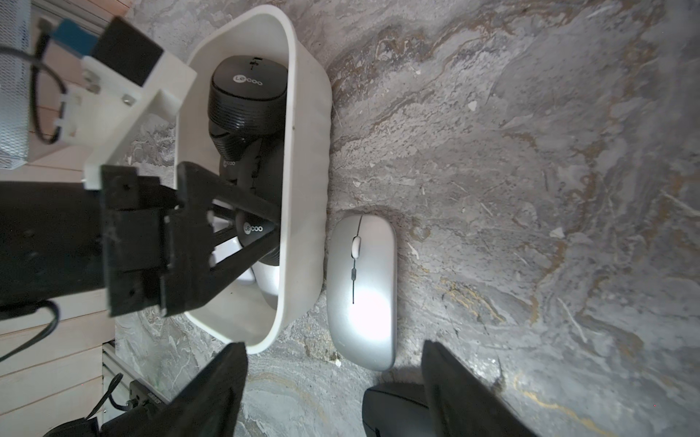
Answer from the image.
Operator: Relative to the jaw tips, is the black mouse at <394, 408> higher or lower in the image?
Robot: In the image, the black mouse at <394, 408> appears lower than the jaw tips.
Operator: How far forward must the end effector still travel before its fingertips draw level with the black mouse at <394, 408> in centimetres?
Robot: The black mouse at <394, 408>: 3.1 centimeters.
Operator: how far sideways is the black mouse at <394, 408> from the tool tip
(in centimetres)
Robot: Something like 3.9 centimeters right.
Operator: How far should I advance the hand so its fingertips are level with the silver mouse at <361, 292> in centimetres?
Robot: 7.3 centimeters along the approach axis.
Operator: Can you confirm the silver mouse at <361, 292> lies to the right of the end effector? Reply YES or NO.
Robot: YES
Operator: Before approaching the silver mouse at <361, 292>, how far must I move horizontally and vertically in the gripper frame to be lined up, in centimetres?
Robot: Go 1.8 centimeters right and 3.8 centimeters down.
